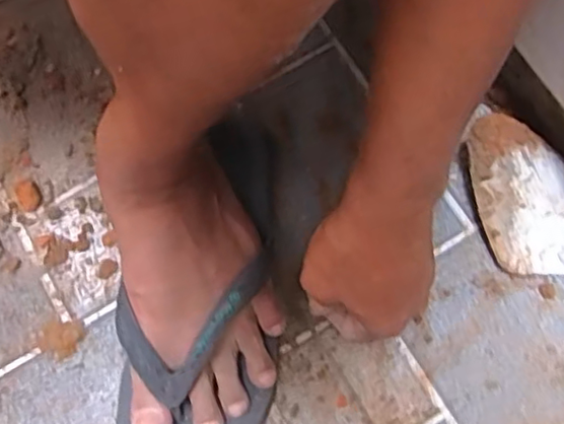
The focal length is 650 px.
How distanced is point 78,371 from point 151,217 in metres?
0.148

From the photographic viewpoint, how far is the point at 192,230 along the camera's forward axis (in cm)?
45.0

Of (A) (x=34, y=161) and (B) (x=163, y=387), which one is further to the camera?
(A) (x=34, y=161)

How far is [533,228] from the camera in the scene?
1.603 feet

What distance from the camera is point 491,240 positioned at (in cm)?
48.6

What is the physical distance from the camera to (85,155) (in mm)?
540

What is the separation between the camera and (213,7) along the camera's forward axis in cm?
21.5

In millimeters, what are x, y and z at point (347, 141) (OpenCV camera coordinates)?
(54, -58, 529)

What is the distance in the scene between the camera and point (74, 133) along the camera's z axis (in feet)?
1.790

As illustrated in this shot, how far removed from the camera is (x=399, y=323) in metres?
0.423

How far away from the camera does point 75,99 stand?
554mm

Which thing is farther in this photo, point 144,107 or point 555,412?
point 555,412

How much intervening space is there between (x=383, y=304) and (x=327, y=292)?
0.123 feet

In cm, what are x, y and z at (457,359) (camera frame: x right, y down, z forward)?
(13.2, 11.0, 48.2)

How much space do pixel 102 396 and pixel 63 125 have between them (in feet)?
0.736

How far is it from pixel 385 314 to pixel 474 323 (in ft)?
0.356

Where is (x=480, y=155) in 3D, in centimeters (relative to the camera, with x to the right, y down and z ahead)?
(14.9, -4.2, 47.8)

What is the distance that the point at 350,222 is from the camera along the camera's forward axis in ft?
1.248

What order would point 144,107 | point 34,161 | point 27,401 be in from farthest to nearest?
point 34,161, point 27,401, point 144,107

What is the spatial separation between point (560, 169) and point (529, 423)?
191 millimetres

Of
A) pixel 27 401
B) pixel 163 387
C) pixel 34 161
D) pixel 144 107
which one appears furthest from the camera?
pixel 34 161

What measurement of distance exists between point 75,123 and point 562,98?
0.381m
